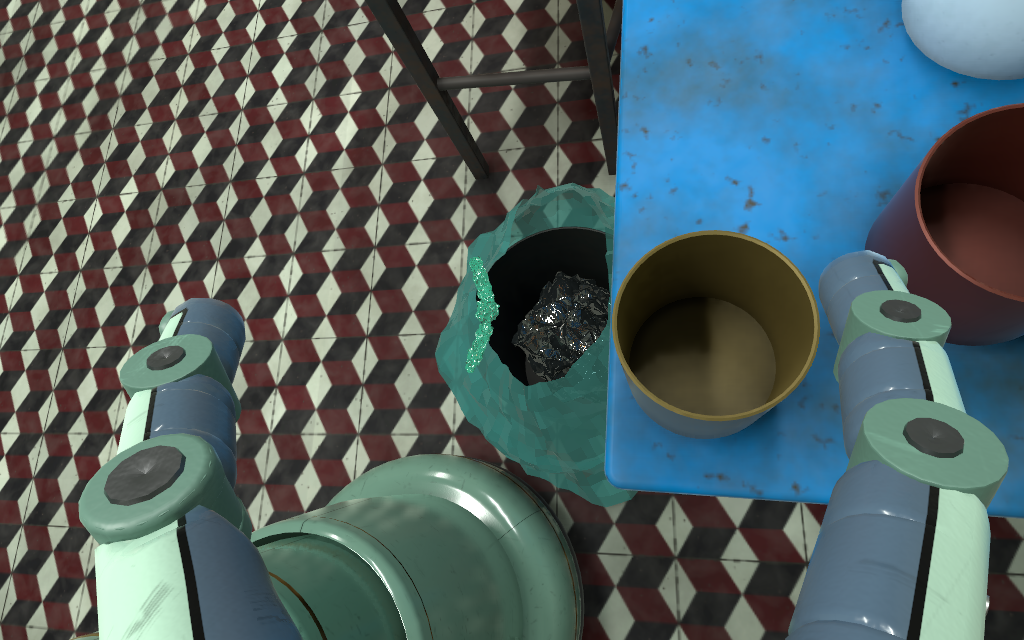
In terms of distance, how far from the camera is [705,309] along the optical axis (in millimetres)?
331

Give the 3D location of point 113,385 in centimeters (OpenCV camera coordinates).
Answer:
(-91.2, 15.0, 136.8)

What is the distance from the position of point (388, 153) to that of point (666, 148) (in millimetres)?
1090

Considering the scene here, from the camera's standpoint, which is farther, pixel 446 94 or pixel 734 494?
pixel 446 94

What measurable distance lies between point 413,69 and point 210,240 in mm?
758

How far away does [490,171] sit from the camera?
4.182 feet

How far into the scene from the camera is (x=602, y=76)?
0.91 metres

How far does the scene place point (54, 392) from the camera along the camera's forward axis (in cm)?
140.4

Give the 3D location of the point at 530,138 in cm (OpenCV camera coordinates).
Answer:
(3.9, -38.6, 127.2)

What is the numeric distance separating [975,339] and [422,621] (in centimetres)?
52.9

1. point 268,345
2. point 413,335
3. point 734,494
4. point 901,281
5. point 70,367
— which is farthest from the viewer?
point 70,367

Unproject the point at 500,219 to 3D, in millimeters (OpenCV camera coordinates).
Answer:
(-24, -208, 1238)

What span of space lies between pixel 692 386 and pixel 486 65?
1206mm

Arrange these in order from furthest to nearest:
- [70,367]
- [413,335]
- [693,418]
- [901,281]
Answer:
[70,367]
[413,335]
[693,418]
[901,281]

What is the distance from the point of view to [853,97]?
0.34 meters

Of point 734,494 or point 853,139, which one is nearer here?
point 734,494

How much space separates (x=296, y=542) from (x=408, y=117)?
1016 millimetres

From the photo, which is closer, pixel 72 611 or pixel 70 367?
pixel 72 611

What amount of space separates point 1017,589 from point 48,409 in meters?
1.90

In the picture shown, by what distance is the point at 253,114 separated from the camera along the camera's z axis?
1484mm

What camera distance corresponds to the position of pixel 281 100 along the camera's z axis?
4.833 ft

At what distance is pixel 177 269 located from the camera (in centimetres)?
141.2

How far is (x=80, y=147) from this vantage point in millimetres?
1604
